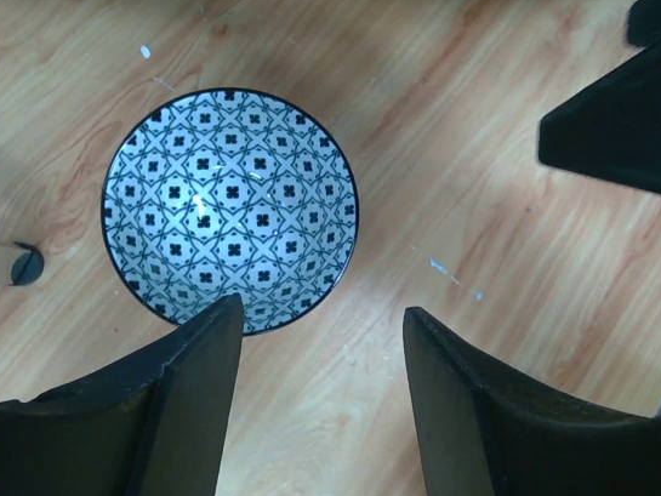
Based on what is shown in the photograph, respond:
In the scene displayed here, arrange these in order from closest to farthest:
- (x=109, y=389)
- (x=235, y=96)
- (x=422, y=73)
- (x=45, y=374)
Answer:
(x=109, y=389), (x=235, y=96), (x=45, y=374), (x=422, y=73)

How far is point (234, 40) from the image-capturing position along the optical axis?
281mm

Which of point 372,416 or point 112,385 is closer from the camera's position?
point 112,385

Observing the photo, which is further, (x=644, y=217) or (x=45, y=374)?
(x=644, y=217)

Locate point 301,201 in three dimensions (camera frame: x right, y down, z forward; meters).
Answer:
(-0.016, -0.025, 0.260)

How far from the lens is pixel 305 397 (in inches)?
10.74

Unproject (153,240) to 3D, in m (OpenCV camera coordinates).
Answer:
(-0.089, -0.004, 0.237)

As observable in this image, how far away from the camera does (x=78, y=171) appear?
0.855ft

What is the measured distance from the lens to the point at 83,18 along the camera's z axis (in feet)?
0.875

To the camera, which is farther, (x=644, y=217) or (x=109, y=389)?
(x=644, y=217)

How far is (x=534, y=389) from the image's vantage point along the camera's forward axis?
8.2 centimetres

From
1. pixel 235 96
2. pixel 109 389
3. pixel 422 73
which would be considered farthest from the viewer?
pixel 422 73

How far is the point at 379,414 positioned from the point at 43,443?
25.2 centimetres

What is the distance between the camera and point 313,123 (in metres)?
0.222

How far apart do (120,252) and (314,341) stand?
12.0 cm

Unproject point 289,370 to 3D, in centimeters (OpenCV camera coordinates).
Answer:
(-2.4, 7.1, 27.2)

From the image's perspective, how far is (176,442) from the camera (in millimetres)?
85

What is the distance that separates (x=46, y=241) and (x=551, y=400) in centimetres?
26.4

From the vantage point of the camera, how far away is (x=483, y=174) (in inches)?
11.89

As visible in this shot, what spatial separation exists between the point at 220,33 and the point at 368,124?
0.103 metres

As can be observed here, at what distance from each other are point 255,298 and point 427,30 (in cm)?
20.2

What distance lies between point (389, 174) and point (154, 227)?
0.461 ft

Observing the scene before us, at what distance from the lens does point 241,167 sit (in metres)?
0.261
